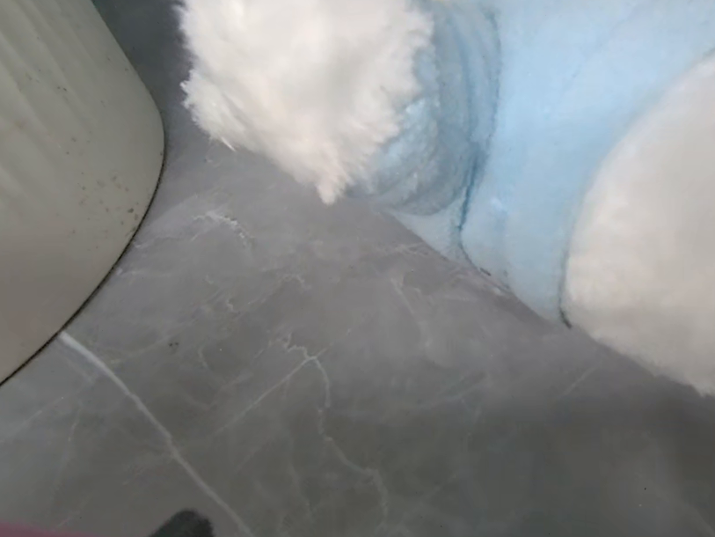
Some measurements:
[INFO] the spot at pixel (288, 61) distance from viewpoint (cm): 10
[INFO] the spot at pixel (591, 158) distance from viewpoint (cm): 11
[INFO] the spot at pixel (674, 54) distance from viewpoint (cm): 11
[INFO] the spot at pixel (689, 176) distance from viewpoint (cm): 10
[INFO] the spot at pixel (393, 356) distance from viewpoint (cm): 20
